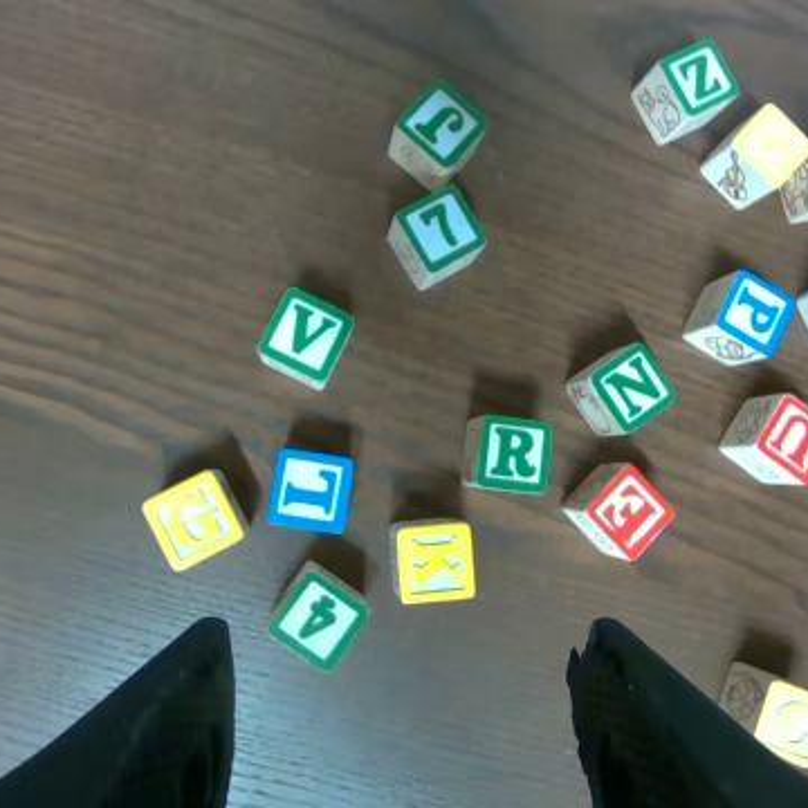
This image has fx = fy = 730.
Q: Would the green-lettered block at column 322, row 609 be too wide for fingers opened to 5.7 cm?
A: nope
Q: Relative position in the image: is the green-lettered block at column 322, row 609 right or left of the yellow block at column 198, row 524?
A: right
Q: Does the yellow block at column 198, row 524 stay within the width that fits between gripper fingers opened to 2 cm?
A: nope
